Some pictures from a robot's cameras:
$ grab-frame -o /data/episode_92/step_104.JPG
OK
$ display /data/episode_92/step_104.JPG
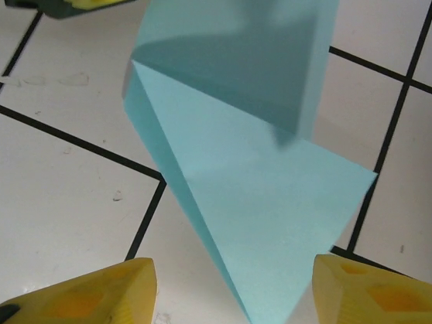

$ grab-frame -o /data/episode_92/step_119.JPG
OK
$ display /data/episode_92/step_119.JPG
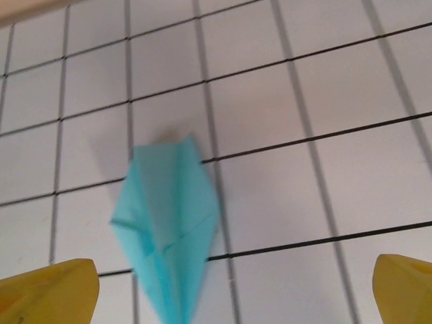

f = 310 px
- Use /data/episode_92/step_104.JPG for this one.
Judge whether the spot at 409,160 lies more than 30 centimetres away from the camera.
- no
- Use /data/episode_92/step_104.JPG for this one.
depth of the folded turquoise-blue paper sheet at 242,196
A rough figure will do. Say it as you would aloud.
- twelve centimetres
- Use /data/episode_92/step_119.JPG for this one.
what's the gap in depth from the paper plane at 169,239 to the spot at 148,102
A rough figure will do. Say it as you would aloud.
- eight centimetres
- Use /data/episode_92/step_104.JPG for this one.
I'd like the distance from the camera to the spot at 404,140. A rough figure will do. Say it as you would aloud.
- sixteen centimetres
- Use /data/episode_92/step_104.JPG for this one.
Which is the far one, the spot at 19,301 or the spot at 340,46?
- the spot at 340,46
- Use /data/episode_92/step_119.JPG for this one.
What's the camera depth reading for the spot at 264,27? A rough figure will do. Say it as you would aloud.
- thirty-seven centimetres
